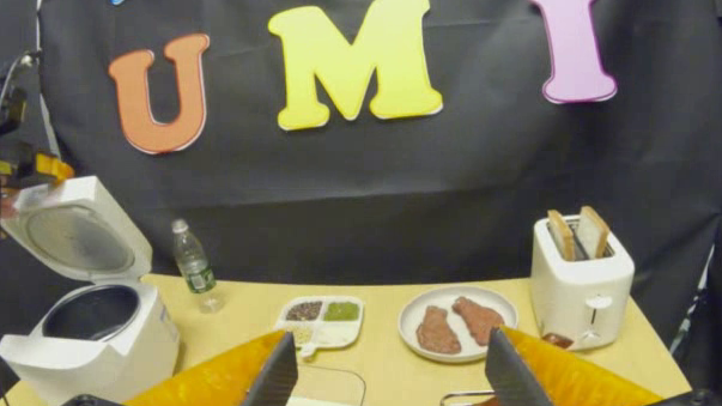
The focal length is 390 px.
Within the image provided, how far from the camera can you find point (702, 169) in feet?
2.053

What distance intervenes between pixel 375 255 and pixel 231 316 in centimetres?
33.9

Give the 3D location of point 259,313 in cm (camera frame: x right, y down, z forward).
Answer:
(-19.6, 24.0, 69.5)

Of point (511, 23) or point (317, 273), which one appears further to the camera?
point (317, 273)

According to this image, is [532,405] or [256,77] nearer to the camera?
[532,405]

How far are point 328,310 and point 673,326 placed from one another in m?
0.930

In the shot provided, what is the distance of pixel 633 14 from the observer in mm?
578

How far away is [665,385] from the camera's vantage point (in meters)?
0.327

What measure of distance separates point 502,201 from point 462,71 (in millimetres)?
311

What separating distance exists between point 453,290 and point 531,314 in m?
0.148

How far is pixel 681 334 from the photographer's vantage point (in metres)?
0.746

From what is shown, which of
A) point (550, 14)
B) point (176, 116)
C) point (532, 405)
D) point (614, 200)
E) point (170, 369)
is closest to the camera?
point (532, 405)

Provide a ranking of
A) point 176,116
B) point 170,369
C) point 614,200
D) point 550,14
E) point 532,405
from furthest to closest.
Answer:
point 176,116
point 614,200
point 550,14
point 170,369
point 532,405

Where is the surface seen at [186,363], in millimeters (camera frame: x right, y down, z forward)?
(-298, 309, 551)

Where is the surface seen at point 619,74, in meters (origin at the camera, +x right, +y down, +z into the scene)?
(0.536, -0.299, 0.628)

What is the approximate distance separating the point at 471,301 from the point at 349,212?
0.330m

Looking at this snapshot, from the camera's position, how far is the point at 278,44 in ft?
2.447

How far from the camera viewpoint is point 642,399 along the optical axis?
72 millimetres

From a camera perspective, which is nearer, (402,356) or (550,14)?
(402,356)

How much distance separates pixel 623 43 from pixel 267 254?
3.154 feet

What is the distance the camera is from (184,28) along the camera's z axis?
74.2cm

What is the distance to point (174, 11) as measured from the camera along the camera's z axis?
2.391 ft

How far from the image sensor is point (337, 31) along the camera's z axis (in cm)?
72.6
